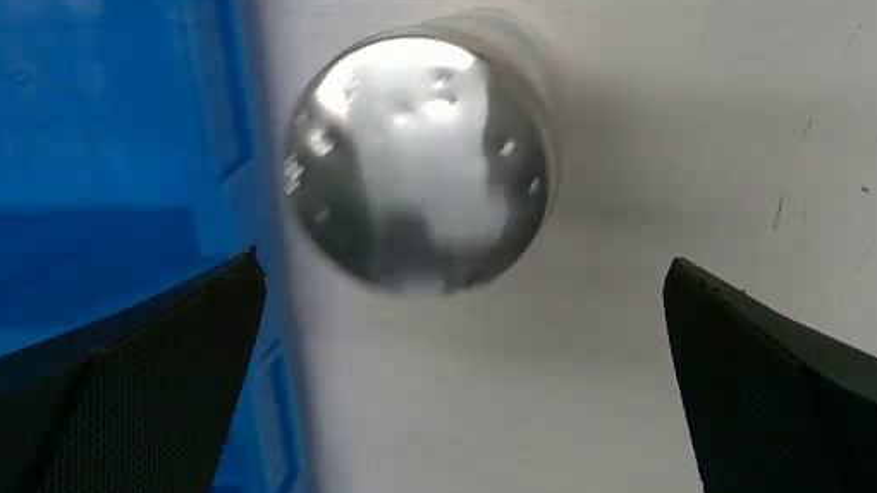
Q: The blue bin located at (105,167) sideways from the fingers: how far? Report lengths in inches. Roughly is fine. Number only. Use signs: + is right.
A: -7
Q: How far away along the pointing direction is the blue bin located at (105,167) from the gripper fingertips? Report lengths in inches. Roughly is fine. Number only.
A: 5
